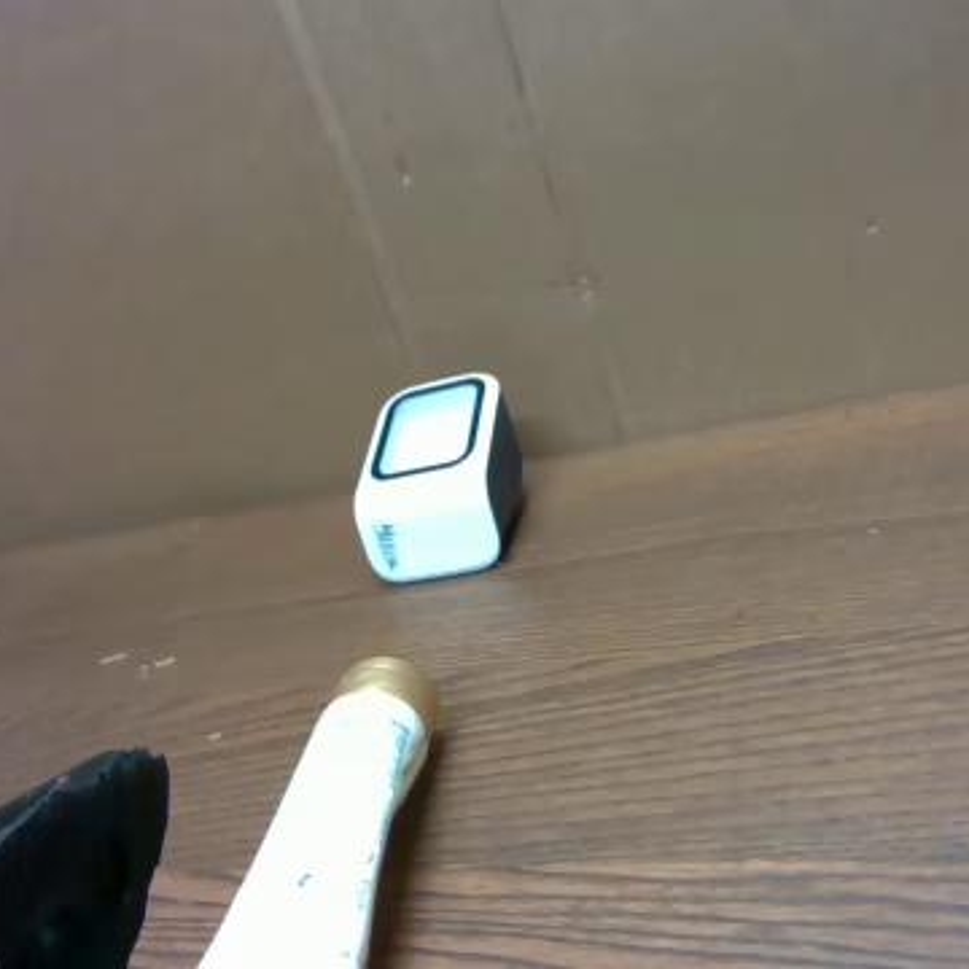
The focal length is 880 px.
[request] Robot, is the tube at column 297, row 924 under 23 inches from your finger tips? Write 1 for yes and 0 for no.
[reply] 1
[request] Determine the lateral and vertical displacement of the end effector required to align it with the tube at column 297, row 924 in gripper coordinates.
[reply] left by 3.7 inches, then down by 7.2 inches
